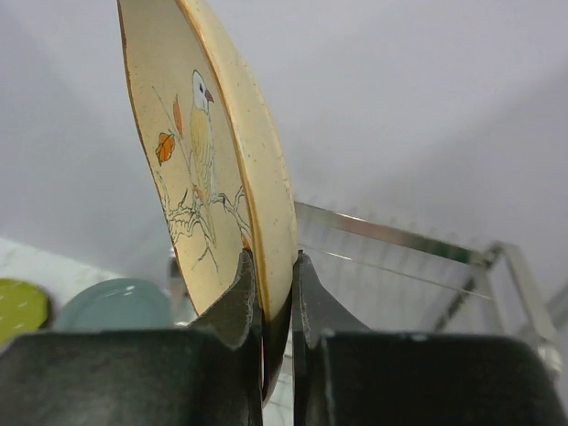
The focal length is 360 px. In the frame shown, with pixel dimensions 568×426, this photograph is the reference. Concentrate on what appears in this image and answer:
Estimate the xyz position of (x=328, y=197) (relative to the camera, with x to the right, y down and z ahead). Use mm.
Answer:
(69, -24, 557)

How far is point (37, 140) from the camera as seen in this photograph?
24.44 inches

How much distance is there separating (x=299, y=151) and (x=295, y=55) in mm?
132

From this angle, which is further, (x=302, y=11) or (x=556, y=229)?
(x=556, y=229)

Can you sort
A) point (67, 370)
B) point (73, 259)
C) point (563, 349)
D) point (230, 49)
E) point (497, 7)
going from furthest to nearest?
1. point (73, 259)
2. point (563, 349)
3. point (497, 7)
4. point (230, 49)
5. point (67, 370)

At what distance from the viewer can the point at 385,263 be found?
0.614 m

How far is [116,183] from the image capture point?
64.1 centimetres

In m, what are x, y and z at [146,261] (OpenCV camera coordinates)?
(-0.293, 0.103, 0.759)

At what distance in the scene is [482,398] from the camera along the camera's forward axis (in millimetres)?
30

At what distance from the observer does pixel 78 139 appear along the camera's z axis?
1.964 feet

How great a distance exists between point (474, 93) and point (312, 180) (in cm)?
23.9

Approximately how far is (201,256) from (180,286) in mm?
201

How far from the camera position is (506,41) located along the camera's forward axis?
1.255 feet

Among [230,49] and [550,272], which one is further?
[550,272]

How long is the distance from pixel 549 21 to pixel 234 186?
0.406 meters

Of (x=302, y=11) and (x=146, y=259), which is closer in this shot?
(x=302, y=11)

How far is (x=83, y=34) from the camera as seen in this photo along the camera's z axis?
48.6 centimetres

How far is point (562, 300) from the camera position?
546 mm

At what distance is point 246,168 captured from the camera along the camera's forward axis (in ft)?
0.309

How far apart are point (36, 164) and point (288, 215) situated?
72.5 centimetres

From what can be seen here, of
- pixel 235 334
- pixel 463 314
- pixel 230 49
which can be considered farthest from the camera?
pixel 463 314

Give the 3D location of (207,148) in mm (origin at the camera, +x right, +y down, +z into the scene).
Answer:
(-36, -30, 168)

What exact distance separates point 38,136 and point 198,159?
58.7 cm
